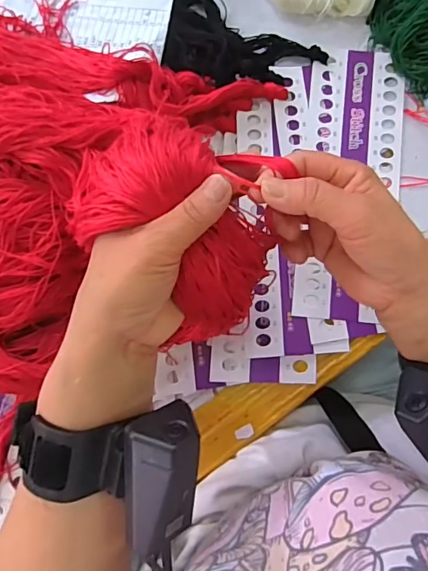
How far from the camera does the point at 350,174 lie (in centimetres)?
25.0

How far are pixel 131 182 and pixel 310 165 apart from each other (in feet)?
0.322

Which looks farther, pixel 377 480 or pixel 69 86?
pixel 69 86

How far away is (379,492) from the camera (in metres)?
0.237

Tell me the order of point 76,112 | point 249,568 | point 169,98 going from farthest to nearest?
point 169,98 → point 76,112 → point 249,568

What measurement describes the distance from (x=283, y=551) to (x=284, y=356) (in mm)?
158

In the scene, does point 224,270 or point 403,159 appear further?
point 403,159

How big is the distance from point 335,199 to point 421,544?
159mm

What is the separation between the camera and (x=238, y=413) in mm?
394

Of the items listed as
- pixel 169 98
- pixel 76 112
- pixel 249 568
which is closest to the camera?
pixel 249 568

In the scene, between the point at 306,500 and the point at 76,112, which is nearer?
the point at 306,500

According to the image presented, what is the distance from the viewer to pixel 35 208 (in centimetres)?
35.2

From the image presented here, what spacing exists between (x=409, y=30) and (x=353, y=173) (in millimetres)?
201

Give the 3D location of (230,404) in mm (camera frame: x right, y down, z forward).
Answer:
(16, 92, 396)

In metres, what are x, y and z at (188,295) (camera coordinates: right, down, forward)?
(-0.012, 0.003, 0.262)

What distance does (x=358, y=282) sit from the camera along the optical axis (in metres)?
0.263

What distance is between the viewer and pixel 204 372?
394mm

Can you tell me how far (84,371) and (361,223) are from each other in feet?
0.501

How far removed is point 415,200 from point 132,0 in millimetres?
311

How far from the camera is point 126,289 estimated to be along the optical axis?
23.2 centimetres

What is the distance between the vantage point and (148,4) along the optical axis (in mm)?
391

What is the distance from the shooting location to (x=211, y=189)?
0.241 m

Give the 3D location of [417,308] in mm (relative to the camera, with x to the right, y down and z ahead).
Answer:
(114, 12, 249)
